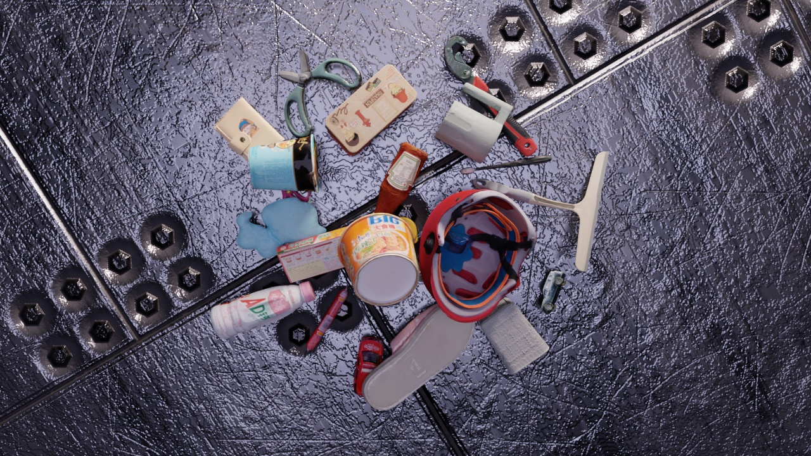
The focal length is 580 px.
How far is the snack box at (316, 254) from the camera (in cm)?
112.3
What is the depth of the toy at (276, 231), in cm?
112.0
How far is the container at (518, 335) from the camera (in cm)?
113.3
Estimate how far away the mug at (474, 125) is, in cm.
109.6
